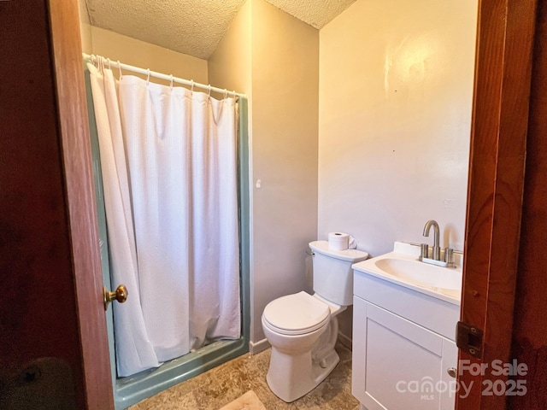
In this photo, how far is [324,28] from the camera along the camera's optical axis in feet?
5.66

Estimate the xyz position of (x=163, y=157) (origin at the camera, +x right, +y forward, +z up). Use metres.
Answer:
(-0.67, 1.32, 0.29)

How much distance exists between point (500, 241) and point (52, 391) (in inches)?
28.2

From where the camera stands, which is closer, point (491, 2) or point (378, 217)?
point (491, 2)

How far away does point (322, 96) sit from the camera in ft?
5.88

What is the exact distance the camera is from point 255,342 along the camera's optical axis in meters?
1.62

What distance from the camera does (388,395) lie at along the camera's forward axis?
1018mm

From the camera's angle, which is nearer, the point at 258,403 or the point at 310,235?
the point at 258,403

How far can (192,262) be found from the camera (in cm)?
150

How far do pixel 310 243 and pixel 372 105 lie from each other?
1.05 m

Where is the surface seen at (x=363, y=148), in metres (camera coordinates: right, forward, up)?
(0.62, 1.50, 0.39)

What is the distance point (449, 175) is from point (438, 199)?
134 mm

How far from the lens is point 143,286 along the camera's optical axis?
1.28 meters

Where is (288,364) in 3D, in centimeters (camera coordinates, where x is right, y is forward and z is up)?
(9, 126, -93)

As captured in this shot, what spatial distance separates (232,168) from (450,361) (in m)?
1.46

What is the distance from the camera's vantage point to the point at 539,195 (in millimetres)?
320

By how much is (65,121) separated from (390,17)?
1735mm

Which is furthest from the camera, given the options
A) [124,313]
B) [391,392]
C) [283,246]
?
[283,246]

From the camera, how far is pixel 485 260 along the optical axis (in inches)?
14.8

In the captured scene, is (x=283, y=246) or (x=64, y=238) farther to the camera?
(x=283, y=246)

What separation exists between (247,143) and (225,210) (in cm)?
51

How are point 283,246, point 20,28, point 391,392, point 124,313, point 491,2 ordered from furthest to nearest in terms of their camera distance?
point 283,246, point 124,313, point 391,392, point 491,2, point 20,28

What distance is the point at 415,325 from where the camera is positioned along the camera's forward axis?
0.90 m
